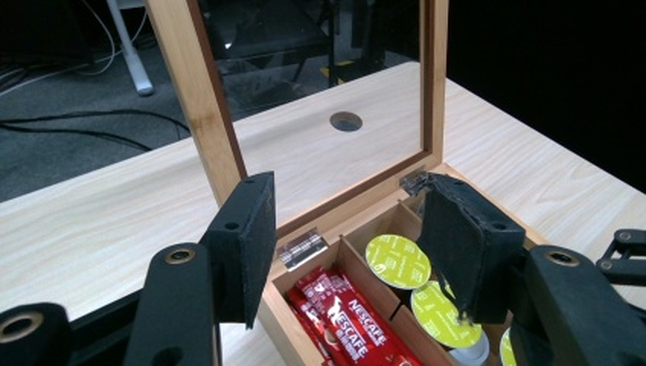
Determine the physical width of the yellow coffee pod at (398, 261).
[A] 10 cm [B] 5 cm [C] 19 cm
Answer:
[B] 5 cm
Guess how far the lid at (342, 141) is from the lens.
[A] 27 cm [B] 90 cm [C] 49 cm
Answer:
[A] 27 cm
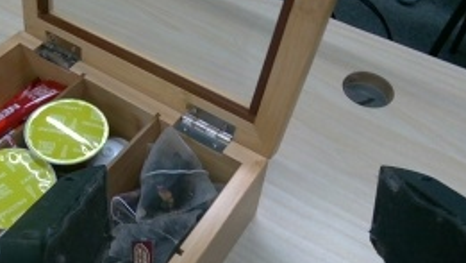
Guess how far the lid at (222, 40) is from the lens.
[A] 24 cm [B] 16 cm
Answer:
[A] 24 cm
